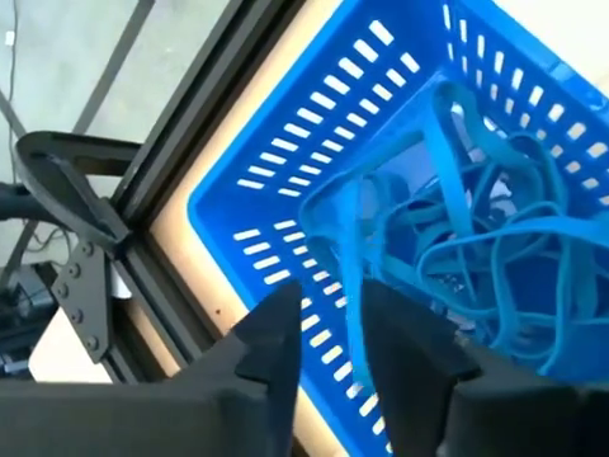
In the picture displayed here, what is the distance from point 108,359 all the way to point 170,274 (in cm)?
7.0

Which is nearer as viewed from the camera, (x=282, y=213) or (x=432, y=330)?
(x=432, y=330)

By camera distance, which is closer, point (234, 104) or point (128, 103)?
point (234, 104)

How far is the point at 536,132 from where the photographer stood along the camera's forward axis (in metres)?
0.128

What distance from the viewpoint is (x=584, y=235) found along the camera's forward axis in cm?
11.0

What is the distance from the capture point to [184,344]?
0.215m

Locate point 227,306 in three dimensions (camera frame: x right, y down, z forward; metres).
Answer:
(-0.042, 0.042, 0.221)

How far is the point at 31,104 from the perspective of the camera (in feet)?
6.272

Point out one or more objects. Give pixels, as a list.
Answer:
- blue band (354,272)

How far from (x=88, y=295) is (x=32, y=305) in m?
2.014

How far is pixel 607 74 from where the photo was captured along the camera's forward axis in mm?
136

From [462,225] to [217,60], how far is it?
0.131 metres

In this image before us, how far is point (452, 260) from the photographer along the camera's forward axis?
0.142 meters

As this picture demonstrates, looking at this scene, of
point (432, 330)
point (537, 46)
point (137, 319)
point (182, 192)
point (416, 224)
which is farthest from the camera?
point (137, 319)

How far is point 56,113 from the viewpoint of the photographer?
1814 millimetres

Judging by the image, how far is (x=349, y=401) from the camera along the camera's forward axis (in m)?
0.137

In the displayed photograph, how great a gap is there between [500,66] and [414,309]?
74 mm

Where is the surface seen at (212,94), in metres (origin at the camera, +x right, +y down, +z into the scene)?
(-0.044, -0.063, 0.194)
